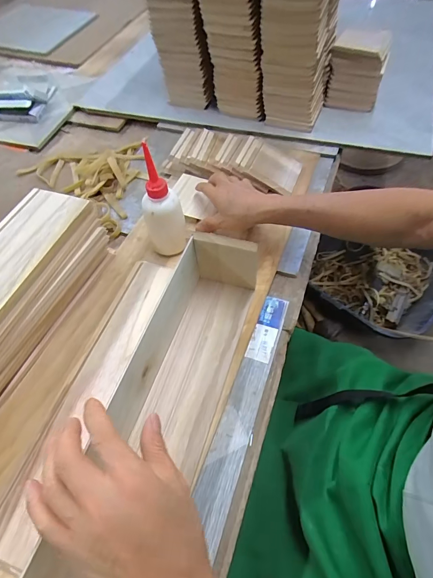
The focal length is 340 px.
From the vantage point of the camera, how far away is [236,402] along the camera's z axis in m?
0.413

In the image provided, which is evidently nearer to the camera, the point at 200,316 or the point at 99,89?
the point at 200,316

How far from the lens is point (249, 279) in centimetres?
46.9

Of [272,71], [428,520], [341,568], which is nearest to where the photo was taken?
[428,520]

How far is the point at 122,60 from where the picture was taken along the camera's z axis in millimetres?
1048

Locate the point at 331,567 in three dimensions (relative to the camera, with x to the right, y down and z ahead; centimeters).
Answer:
(12.3, 29.7, 35.4)

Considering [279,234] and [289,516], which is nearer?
[289,516]

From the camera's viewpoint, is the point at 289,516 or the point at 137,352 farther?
the point at 289,516

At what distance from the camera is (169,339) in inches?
16.85

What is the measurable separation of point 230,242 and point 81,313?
0.240 meters

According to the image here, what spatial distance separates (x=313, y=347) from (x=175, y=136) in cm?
57.0

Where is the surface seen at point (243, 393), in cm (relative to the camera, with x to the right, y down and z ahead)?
(3.4, 13.0, 41.9)

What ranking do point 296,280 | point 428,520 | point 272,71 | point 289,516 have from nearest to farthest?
point 428,520 → point 289,516 → point 296,280 → point 272,71

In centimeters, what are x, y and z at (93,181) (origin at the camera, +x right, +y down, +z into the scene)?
(-23.3, -20.4, 65.4)

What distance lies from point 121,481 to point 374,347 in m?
1.122

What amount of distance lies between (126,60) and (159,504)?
119.1 centimetres

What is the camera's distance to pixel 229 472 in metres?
0.372

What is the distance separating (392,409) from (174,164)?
55.2 cm

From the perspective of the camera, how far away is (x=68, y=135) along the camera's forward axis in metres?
0.814

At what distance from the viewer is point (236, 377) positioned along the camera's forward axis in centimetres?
42.8

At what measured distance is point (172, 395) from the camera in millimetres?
412

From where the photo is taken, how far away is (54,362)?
17.56 inches

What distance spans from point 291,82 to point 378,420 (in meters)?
0.610
